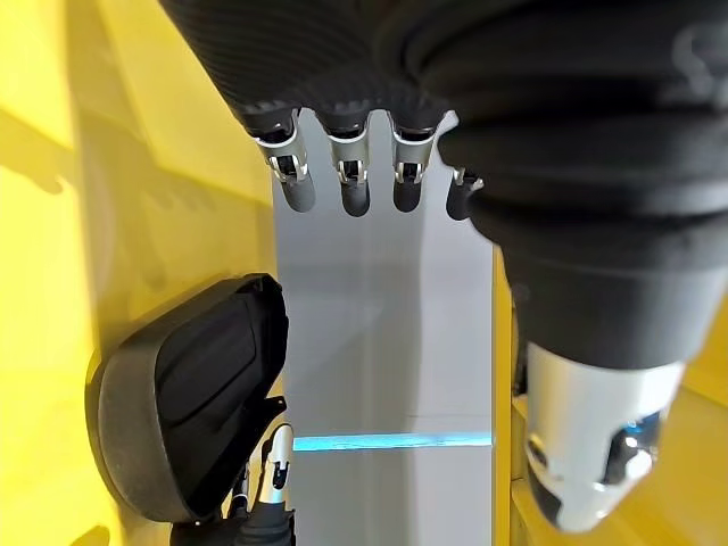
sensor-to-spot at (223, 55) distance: 0.069 meters.
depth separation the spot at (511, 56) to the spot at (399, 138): 0.094 meters.
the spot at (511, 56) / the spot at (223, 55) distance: 0.055 meters.
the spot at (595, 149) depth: 0.043 meters.
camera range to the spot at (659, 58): 0.038 meters.
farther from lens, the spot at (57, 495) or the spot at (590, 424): The spot at (57, 495).
